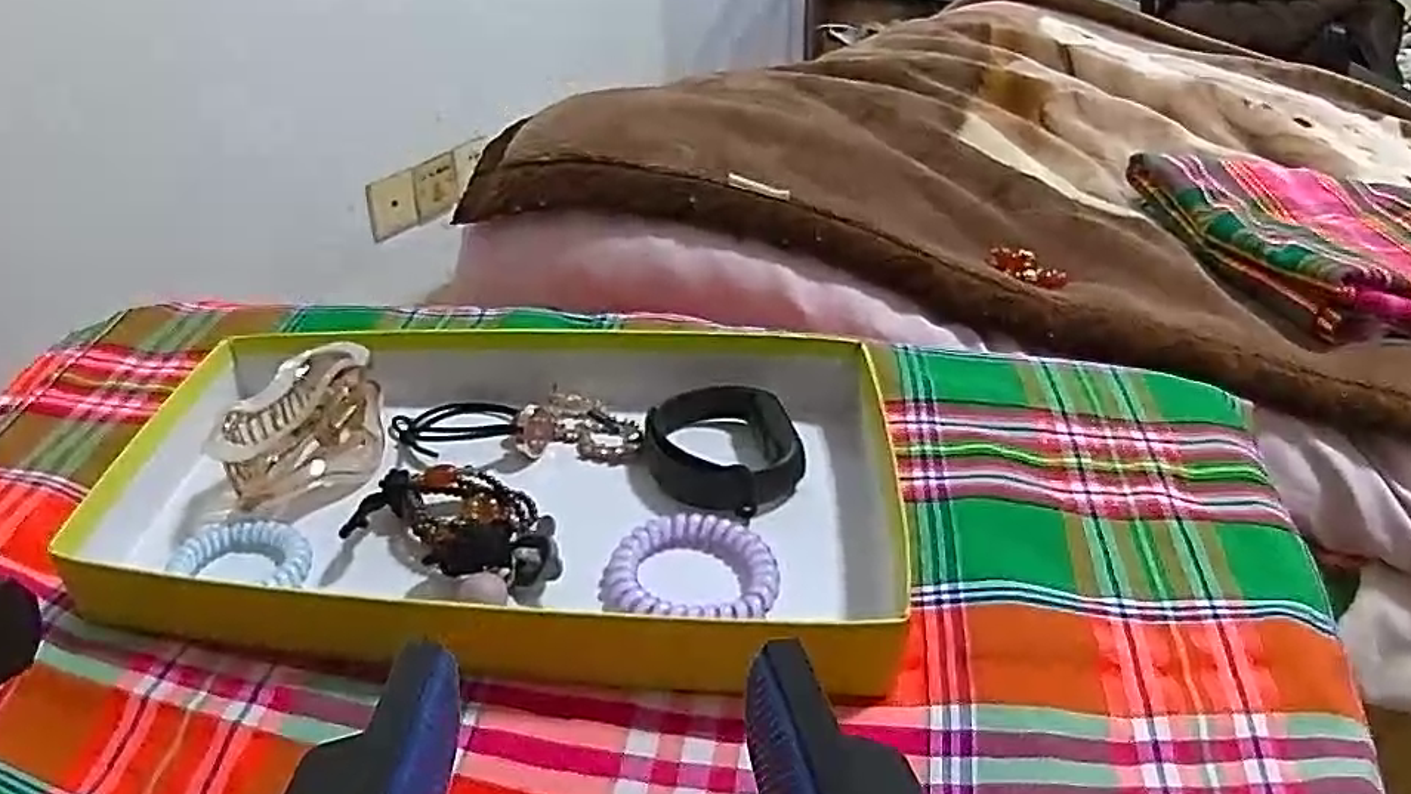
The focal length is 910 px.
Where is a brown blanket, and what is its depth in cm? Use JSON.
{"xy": [975, 129], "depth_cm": 67.0}
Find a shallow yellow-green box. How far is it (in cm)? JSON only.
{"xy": [836, 537], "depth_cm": 29.9}
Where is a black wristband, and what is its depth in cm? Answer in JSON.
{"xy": [695, 482], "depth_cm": 30.9}
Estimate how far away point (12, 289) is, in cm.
85.2
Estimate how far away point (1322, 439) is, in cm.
39.3
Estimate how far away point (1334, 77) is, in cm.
112.6
